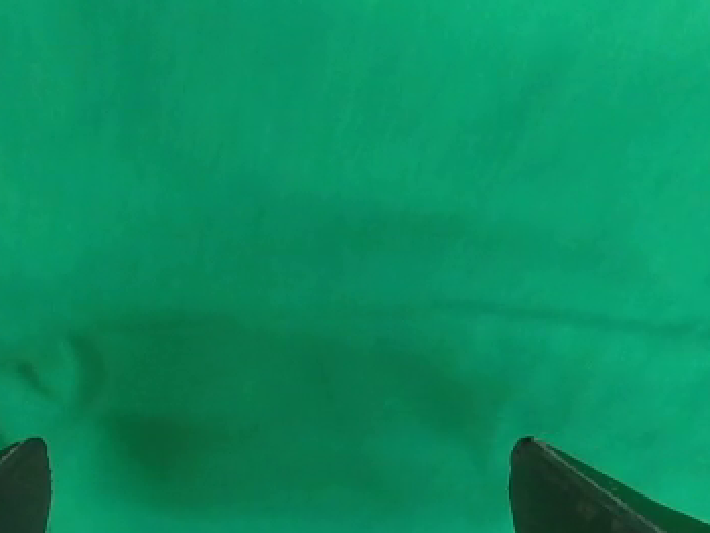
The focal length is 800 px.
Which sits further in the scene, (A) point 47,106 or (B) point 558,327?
(B) point 558,327

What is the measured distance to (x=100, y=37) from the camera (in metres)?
0.139

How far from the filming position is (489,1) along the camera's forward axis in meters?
0.146

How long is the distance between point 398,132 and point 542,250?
0.125 feet

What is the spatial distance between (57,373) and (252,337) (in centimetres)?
4.1

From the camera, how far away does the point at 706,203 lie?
164mm

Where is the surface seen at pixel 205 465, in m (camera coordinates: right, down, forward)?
(-0.033, 0.044, 0.170)

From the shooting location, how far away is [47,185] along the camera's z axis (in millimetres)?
146

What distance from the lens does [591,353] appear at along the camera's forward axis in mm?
173

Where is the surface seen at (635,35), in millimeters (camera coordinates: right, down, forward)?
(49, -40, 152)

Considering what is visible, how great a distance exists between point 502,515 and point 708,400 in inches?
2.05

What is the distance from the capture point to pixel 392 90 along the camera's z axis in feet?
0.486

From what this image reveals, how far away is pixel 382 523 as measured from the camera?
181 mm

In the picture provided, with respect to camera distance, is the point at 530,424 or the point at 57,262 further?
the point at 530,424

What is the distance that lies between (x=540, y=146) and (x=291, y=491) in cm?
8.9

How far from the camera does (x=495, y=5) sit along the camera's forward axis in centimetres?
14.6

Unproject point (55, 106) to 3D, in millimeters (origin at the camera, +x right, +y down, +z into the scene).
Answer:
(-53, -28, 142)

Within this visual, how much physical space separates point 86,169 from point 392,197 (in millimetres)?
57

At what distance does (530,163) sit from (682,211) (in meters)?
0.033

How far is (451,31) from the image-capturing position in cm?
14.6
